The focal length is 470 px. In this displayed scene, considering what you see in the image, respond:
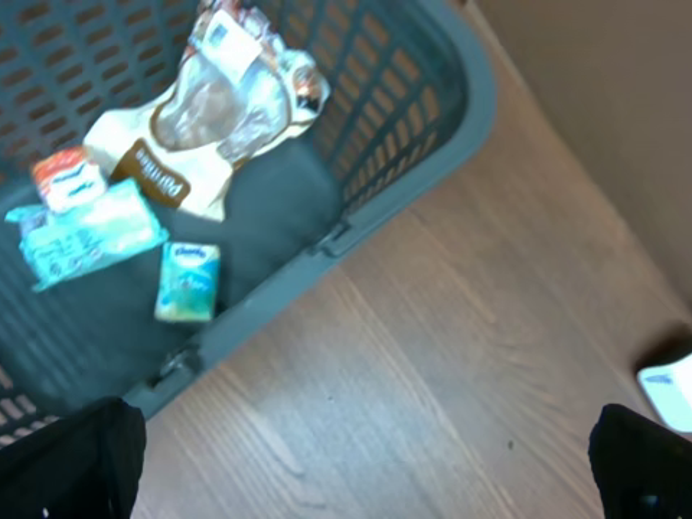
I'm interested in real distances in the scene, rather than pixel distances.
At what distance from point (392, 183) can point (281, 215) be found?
0.841 feet

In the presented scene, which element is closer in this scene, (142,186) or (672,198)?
(142,186)

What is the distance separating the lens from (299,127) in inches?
17.54

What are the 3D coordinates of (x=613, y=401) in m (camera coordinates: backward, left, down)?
(-0.576, -0.338, 0.179)

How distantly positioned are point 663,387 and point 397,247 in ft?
1.212

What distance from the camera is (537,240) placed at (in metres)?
0.606

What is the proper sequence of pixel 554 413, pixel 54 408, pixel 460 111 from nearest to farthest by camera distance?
pixel 460 111, pixel 54 408, pixel 554 413

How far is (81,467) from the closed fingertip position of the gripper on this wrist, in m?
0.050

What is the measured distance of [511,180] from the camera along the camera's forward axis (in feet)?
2.027

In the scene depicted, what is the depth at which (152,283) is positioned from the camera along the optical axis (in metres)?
0.467

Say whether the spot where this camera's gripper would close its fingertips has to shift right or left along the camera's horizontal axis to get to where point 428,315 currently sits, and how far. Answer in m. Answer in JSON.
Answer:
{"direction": "right", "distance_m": 0.096}

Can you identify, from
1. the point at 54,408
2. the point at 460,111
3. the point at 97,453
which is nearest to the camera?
the point at 97,453

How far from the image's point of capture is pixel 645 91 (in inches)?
21.95

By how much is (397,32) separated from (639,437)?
0.316 metres

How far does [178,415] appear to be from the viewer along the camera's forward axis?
0.472 meters

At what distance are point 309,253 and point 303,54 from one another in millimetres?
245

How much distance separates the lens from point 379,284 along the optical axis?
1.792 feet

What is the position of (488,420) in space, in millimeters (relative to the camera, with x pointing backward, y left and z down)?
(-537, -165, 186)

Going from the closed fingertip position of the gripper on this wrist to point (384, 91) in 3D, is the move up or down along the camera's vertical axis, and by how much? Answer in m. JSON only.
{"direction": "up", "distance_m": 0.169}

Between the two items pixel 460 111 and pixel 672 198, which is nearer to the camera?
pixel 460 111

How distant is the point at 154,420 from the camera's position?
468 millimetres

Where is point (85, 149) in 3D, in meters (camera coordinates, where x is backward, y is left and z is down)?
(-0.464, 0.254, -0.108)

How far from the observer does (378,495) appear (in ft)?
1.619

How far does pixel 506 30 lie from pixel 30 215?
25.94 inches

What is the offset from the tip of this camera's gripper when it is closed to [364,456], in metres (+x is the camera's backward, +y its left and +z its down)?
(-0.404, -0.018, 0.176)

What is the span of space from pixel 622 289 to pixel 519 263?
0.512 ft

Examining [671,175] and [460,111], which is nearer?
[460,111]
